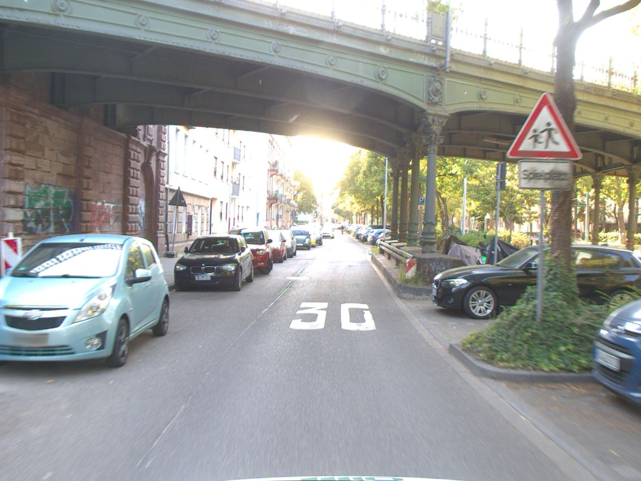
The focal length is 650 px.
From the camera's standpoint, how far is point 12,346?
691 cm

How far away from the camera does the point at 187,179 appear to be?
3374 centimetres

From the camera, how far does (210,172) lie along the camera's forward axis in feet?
135

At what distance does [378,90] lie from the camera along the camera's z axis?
1681 cm

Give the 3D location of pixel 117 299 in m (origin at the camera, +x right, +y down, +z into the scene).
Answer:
(-2.40, 0.66, 7.64)

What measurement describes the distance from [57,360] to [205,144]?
33.2m

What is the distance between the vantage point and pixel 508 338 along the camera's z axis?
24.9 feet

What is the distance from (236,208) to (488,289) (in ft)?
146

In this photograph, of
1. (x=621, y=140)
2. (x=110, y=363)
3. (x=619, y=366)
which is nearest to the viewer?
(x=619, y=366)

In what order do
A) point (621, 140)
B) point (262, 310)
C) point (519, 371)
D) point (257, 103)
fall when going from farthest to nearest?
1. point (621, 140)
2. point (257, 103)
3. point (262, 310)
4. point (519, 371)

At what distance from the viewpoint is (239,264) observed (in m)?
17.3

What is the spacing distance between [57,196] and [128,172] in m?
5.55

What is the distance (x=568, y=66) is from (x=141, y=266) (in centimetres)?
613

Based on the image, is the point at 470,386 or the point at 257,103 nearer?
the point at 470,386

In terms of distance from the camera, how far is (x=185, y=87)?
17.6 metres

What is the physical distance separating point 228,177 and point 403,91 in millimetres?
34126

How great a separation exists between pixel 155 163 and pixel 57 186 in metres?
9.56

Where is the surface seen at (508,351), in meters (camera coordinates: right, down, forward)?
(2.17, 1.22, 7.47)

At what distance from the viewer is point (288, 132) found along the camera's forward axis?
2727cm

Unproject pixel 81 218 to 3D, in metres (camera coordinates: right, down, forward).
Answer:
(-7.03, -0.61, 19.05)

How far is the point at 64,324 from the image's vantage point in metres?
7.03

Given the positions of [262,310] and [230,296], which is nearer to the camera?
[262,310]

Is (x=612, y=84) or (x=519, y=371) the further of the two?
(x=612, y=84)
